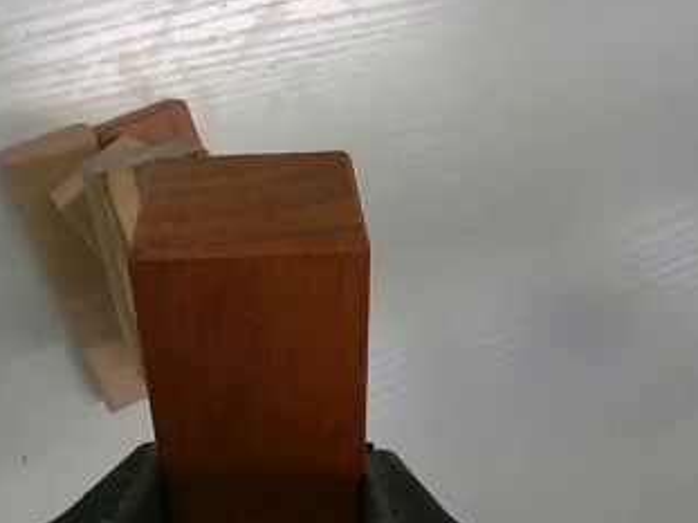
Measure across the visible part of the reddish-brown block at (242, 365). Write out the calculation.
Physical size ≈ 3.0 cm
Edge pixels: (146, 370), (363, 361)
Size in pixels = √((363 - 146)² + (370 - 361)²) = 217 px
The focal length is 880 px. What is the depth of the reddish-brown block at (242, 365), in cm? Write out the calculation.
Depth = focal length · physical size / size in pixels = 880 · 3.0 / 217 = 12.2 cm
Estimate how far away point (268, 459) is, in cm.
12.9
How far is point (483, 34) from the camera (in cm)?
31.6
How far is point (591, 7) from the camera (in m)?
0.33
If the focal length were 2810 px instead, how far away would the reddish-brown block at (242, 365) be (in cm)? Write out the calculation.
Depth = focal length · physical size / size in pixels = 2810 · 3.0 / 217 = 38.8 cm
